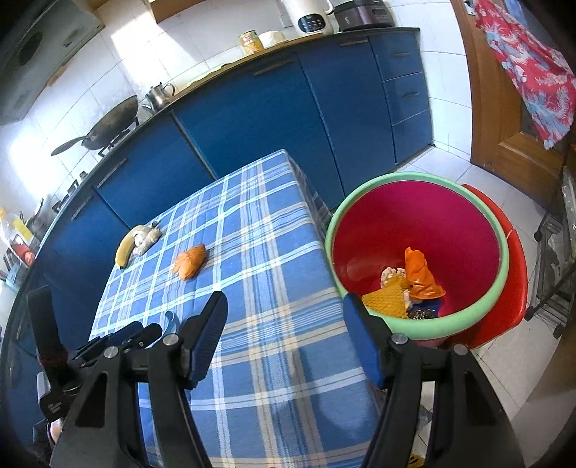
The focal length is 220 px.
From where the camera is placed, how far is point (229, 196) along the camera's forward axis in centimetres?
43.0

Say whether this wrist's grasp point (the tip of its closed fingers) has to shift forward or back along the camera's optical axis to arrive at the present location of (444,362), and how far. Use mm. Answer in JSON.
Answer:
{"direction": "back", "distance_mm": 70}

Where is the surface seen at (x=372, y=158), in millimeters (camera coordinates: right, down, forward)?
(417, -392, 974)

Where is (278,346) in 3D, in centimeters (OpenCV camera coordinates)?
(-0.7, 10.3, 19.3)

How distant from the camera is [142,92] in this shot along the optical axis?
0.770m

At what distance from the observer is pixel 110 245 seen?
0.666m

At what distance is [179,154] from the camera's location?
2.077 ft

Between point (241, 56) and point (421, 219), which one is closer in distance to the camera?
point (421, 219)

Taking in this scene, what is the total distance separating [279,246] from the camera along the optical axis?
282 millimetres

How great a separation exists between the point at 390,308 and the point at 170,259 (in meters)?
0.404

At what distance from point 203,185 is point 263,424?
0.740 metres

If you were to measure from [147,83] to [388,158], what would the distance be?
4.371ft

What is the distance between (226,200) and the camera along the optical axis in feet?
1.374

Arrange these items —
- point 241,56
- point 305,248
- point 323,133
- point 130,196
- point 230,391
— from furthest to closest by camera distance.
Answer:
point 241,56 > point 323,133 > point 130,196 > point 305,248 > point 230,391

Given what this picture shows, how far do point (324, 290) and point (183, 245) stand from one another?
289 millimetres

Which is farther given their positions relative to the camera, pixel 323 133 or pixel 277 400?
pixel 323 133

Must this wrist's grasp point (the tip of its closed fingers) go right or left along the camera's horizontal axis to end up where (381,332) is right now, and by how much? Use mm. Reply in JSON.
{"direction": "right", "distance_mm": 38}

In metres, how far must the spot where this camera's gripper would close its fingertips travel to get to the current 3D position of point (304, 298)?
0.094

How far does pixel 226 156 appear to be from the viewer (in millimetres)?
707

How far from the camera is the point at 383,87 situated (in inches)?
30.22

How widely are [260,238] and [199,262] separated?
0.099 m

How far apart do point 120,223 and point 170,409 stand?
33.40 inches

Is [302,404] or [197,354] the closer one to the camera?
[197,354]

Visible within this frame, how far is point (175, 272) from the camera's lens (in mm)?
321

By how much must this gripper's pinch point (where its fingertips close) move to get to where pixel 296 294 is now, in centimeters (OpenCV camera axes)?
(0.9, 2.2, 9.7)

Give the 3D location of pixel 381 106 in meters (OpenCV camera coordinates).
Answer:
(0.439, -0.613, 0.823)

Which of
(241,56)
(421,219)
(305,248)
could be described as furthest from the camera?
(241,56)
